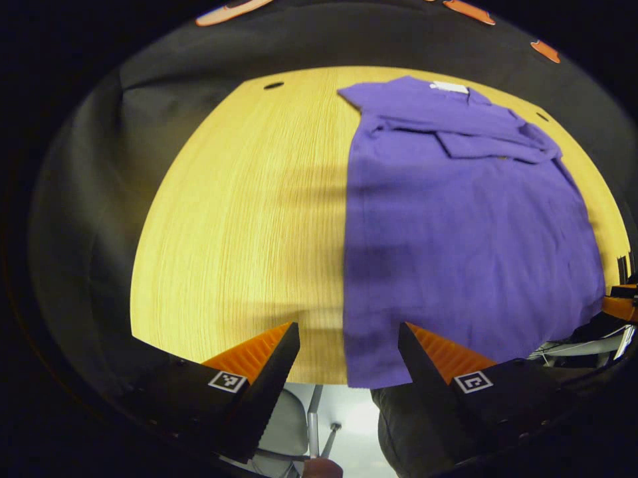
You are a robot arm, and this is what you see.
Operator: What depth would a depth sensor at the camera report for the garment seen at (460, 219)?
A: 327 mm
B: 584 mm
C: 183 mm
D: 1042 mm
Robot: C
Operator: What distance is there between the spot at (231, 100) and the garment seen at (460, 219)?
A: 386 mm
B: 604 mm
Robot: B
Operator: I need to know which is nearer the camera, the spot at (225, 240) or the spot at (231, 100).
A: the spot at (231, 100)
B: the spot at (225, 240)
Robot: B
Operator: is the spot at (375, 243) further away than 130 mm from cam
A: No
B: Yes
Robot: B
Operator: Give me the range from the camera to the spot at (277, 112).
A: 1417 mm
B: 336 mm
C: 690 mm
D: 2908 mm
Robot: B
